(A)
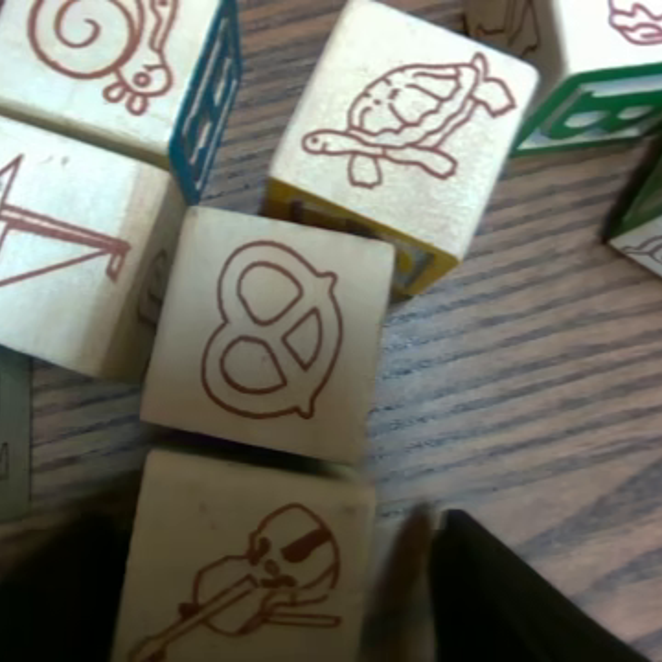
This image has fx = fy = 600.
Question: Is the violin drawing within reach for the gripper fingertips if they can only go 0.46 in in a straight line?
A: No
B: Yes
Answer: A

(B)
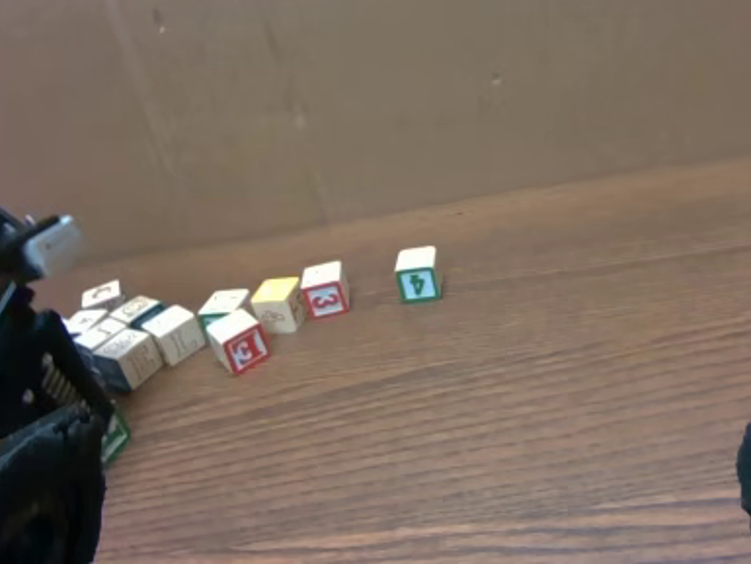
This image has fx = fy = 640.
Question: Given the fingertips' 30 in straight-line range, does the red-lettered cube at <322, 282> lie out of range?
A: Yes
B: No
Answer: B

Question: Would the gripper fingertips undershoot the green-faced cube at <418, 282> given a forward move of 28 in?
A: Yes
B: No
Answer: B

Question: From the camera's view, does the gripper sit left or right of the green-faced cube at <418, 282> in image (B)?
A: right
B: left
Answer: A

